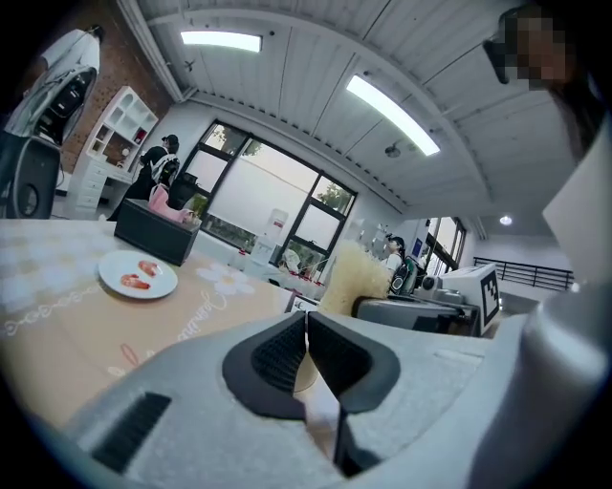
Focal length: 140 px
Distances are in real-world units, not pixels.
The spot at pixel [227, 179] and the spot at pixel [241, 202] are 0.60 meters apart.
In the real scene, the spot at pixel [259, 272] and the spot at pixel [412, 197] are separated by 3.55 meters, point to point.
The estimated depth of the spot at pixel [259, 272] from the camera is 2.17 meters.
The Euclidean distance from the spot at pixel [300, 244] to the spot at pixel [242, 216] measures 1.32 meters.
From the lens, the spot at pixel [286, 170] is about 2.88 meters away.
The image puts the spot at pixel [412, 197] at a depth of 2.79 meters.
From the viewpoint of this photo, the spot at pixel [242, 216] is 2.71 meters away.
